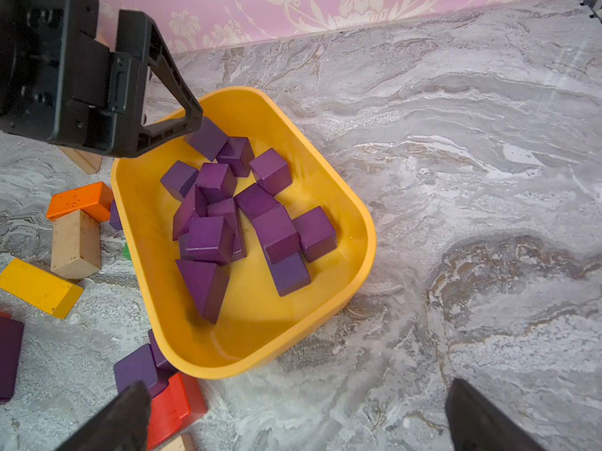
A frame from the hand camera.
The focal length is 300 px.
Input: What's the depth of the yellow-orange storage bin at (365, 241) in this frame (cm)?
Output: 21.2
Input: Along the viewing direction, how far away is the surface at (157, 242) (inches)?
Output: 10.6
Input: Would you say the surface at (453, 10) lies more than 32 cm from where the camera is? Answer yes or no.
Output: Yes
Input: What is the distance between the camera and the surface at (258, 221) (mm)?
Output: 245
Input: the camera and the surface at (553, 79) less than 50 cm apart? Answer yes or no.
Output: Yes
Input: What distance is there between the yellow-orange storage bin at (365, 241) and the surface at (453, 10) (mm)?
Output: 436
